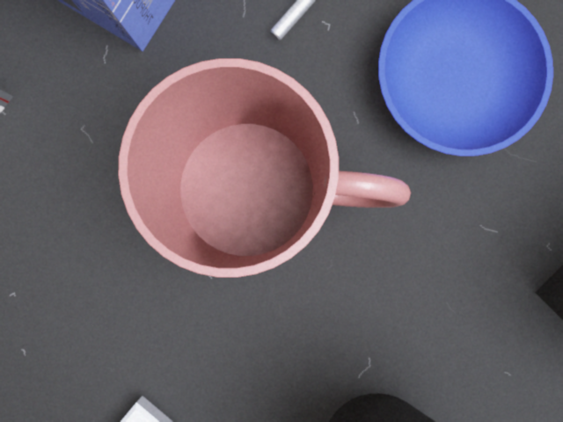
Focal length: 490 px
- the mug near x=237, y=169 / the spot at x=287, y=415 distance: 14.0 centimeters
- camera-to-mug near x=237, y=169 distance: 27.5 centimeters
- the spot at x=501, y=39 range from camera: 27.3 centimeters
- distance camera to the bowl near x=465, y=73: 27.7 centimeters
